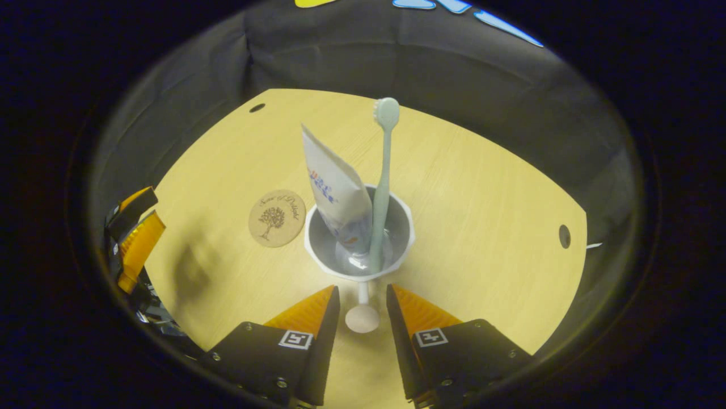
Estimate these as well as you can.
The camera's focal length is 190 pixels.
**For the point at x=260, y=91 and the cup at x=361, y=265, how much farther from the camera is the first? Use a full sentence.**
Measured from the camera, the point at x=260, y=91 sits behind the cup at x=361, y=265 by 389 mm.

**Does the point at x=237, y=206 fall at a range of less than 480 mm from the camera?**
yes

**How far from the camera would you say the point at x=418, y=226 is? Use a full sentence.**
In camera coordinates, the point at x=418, y=226 has a depth of 233 mm.

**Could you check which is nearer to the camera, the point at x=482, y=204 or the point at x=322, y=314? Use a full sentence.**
Of the point at x=482, y=204 and the point at x=322, y=314, the lower depth value goes to the point at x=322, y=314.

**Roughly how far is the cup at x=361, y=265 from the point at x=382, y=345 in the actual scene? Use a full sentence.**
The actual distance between the cup at x=361, y=265 and the point at x=382, y=345 is close to 119 mm.

